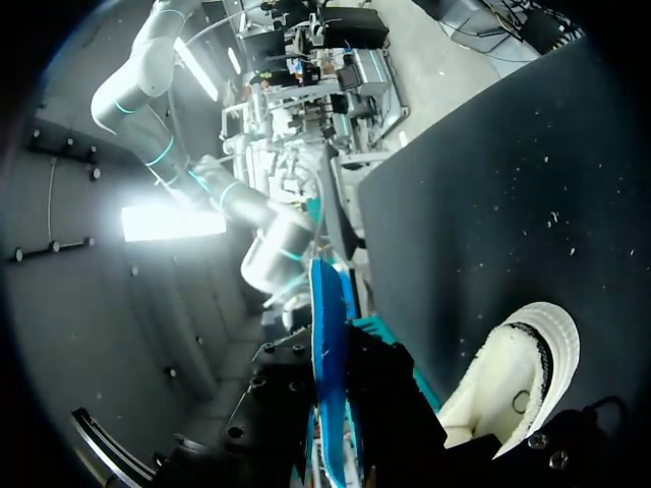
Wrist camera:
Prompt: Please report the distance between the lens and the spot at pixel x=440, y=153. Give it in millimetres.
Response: ~195 millimeters

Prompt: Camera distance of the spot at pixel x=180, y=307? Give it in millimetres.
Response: ~2525 millimeters

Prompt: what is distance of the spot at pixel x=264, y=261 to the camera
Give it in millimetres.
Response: ~396 millimeters

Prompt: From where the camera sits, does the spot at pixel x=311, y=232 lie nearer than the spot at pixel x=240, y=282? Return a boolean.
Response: true

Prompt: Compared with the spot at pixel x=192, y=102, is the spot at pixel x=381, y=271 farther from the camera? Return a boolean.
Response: false

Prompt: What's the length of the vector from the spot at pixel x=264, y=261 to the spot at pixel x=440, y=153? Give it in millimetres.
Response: ~342 millimeters

